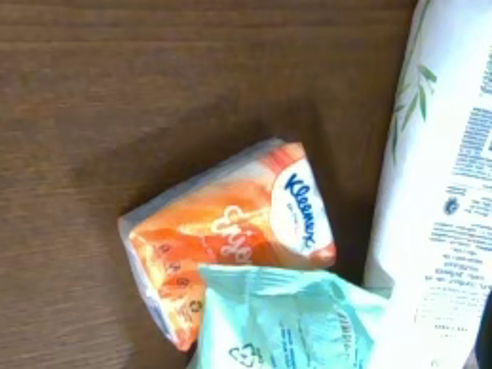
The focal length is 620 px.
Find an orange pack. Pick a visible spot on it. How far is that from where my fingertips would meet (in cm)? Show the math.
Where the fingertips would meet: pixel (172, 327), depth ≈ 9.5 cm
Orange pack: pixel (242, 217), depth ≈ 22.6 cm
Forward = object depth - fingertip depth = 22.6 - 9.5 = 13.1 cm
Right of the fingertips ≈ 2.4 cm
Down from the fingertips ≈ 0.6 cm
Straight-line distance = √(forward² + right² + down²) = √(13.1² + 2.4² + 0.6²) = 13.3 cm
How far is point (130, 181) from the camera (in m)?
0.242
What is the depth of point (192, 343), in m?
0.228
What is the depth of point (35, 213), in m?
0.230
